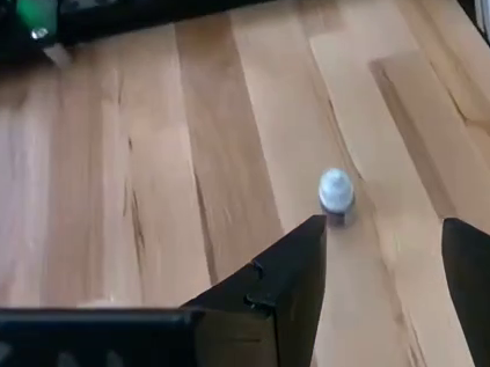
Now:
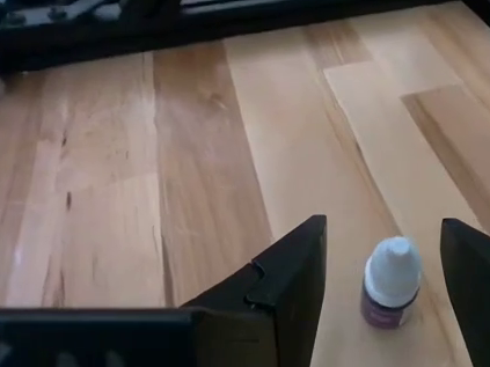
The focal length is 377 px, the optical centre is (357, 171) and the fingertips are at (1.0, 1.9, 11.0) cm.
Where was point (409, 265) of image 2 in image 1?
[344, 181]
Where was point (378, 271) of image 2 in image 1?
[326, 187]
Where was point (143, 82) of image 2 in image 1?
[169, 50]
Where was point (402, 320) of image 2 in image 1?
[346, 221]
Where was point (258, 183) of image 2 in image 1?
[258, 133]
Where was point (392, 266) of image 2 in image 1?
[335, 183]
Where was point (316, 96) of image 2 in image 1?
[302, 61]
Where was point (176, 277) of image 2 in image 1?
[206, 199]
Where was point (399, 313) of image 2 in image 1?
[343, 215]
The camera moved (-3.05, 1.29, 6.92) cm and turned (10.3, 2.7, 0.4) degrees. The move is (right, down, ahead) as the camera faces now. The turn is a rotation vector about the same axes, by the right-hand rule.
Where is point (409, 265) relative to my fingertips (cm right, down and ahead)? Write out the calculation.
In image 1: (344, 181)
Lens distortion: small
Corrected for the turn = (344, 181) rotated by (-10.3, -2.7, -0.4) degrees = (326, 250)
Parallax in x = 326 − 409 = -83 px
Pixels from centre = 326 − 357 = -31 px
Depth = (focal length × move right − pixels from centre × move ahead) ÷ parallax = (377 × (-3.05) − (-31) × 6.92) ÷ (-83) = (-1149.85 − (-214.52)) ÷ (-83) = -935.33 ÷ (-83) = 11.3 cm
Right of the camera = (x − centre x) × depth ÷ focal length = (409 − 357) × 11.3 ÷ 377 = 1.6 cm
Down from the camera = (y − centre y) × depth ÷ focal length = (265 − 171) × 11.3 ÷ 377 = 2.8 cm
Offset = (right, down, depth) − fingertips = (1.6, 2.8, 11.3) − (1.0, 1.9, 11.0) = (0.6, 0.9, 0.3) cm
Would closing now pinch that exact spot? maybe
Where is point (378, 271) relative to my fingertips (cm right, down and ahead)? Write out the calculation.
In image 1: (326, 187)
Lens distortion: small
Corrected for the turn = (326, 187) rotated by (-10.3, -2.7, -0.4) degrees = (307, 257)
Parallax in x = 307 − 378 = -71 px
Pixels from centre = 307 − 357 = -50 px
Depth = (focal length × move right − pixels from centre × move ahead) ÷ parallax = (377 × (-3.05) − (-50) × 6.92) ÷ (-71) = (-1149.85 − (-346)) ÷ (-71) = -803.85 ÷ (-71) = 11.3 cm
Right of the camera = (x − centre x) × depth ÷ focal length = (378 − 357) × 11.3 ÷ 377 = 0.6 cm
Down from the camera = (y − centre y) × depth ÷ focal length = (271 − 171) × 11.3 ÷ 377 = 3.0 cm
Offset = (right, down, depth) − fingertips = (0.6, 3.0, 11.3) − (1.0, 1.9, 11.0) = (-0.4, 1.1, 0.3) cm
Would closing now pinch that exact spot? maybe
